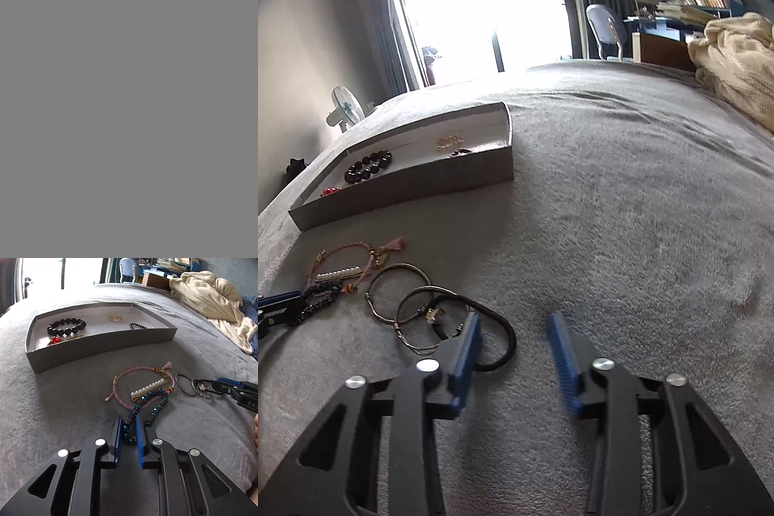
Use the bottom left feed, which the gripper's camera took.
Prompt: Is it more than 90 millimeters from the camera to point 132,369?
Response: Yes.

Prompt: Depth reading at the pearl clip at 147,389? Tell me briefly.
Response: About 148 millimeters.

Prompt: I'd like to know the distance between point 74,299 and the pearl clip at 147,389. Tell me briefly.
Response: Estimated: 558 millimeters.

Prompt: Are the camera and the cream blanket at 209,302 more than 350 millimeters apart?
Response: Yes.

Prompt: quick q: point 113,458 under 40 millimeters from the cam?
Response: No.

Prompt: I'd like the distance from the camera to the grey tray at 100,347. Answer in a sentence.
Response: I'd estimate 172 millimeters.

